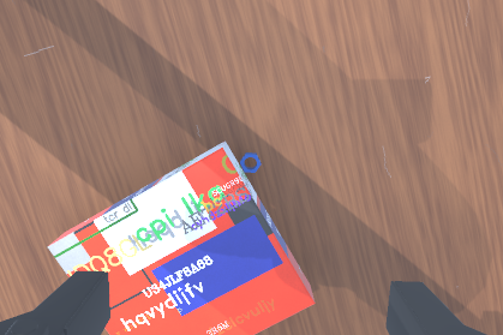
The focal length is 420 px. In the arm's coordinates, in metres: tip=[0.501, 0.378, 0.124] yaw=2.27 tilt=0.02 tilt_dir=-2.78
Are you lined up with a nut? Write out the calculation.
Nut: pixel (253, 168)
Going straight down, the gripper lands at: (250, 198)
Gap right in the picture ≈ 0.001 m
Gap up in the picture ≈ 0.011 m
Picture right, in the arm's axes = (cos(yaw), sin(yaw)) = (cos(2.27), sin(2.27)) = (-0.644, 0.765)
Picture up, in the arm's axes = (-sin(yaw), cos(yaw)) = (-0.765, -0.644)
Move = gap right × picture right + gap up × picture up = 0.001 × (-0.644, 0.765) + 0.011 × (-0.765, -0.644) = (-0.009, -0.006) m
Target = tip + move = (0.501, 0.378) + (-0.009, -0.006) = (0.492, 0.372) m
Length of the move = √((-0.009)² + (-0.006)²) = 0.011 m
Lined up (within 0.02 m)? 0.011 < 0.02, so yes
